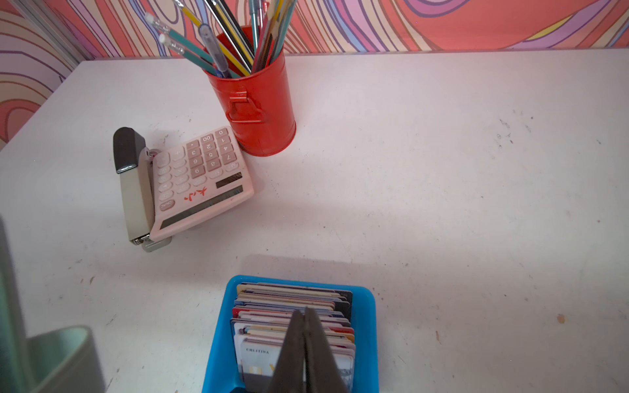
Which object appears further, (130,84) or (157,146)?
(130,84)

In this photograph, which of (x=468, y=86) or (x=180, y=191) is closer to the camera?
(x=180, y=191)

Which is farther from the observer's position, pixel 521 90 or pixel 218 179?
pixel 521 90

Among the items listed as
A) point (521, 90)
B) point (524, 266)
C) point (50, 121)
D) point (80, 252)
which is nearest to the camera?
point (524, 266)

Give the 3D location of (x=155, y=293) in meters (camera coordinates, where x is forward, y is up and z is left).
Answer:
(0.245, -0.102, 0.163)

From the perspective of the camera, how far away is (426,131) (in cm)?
30.8

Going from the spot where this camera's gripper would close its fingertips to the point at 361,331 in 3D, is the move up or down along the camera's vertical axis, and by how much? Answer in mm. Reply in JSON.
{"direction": "down", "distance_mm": 53}

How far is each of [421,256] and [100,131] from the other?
0.53 metres

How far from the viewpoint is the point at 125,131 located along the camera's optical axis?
28.3 centimetres

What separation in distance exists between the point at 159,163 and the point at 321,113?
243mm

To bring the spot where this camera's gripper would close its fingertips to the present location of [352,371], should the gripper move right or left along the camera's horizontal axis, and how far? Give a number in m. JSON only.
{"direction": "right", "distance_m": 0.041}

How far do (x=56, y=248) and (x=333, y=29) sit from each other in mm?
535

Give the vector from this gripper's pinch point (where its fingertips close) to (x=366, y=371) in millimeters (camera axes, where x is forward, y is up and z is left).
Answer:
(72, -74, -50)

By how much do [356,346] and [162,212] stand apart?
0.796ft

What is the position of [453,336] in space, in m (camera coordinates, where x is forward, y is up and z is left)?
(0.199, -0.119, -0.138)

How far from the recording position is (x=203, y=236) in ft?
0.89

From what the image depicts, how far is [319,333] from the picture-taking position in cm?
7.6

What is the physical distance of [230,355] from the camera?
0.629ft

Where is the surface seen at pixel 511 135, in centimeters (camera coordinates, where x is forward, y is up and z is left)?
(29.0, 7.6, -27.9)

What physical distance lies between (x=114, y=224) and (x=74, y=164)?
15.5 cm

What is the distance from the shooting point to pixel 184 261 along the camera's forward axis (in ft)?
0.85

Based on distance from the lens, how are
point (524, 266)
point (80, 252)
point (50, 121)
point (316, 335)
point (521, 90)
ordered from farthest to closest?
point (50, 121)
point (521, 90)
point (80, 252)
point (524, 266)
point (316, 335)

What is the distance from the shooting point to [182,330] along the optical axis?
0.22m

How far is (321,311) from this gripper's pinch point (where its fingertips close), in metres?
0.10

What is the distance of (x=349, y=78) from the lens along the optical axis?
0.38 m

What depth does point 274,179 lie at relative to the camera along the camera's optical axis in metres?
0.30

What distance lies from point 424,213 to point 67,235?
0.46 m
